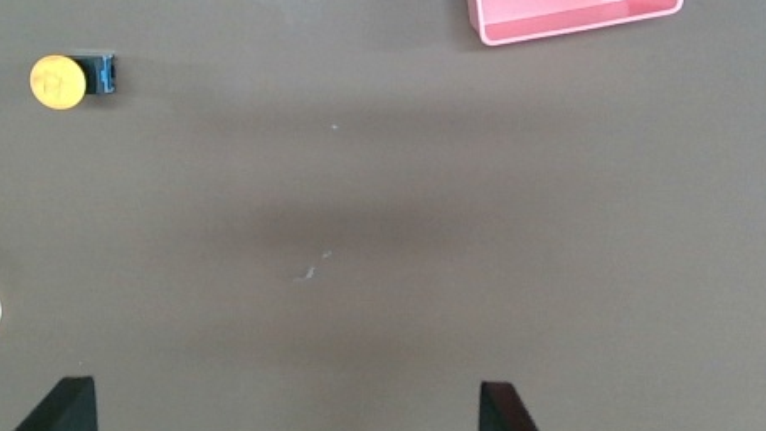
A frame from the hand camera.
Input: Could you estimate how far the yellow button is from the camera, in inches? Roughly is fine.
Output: 18 in
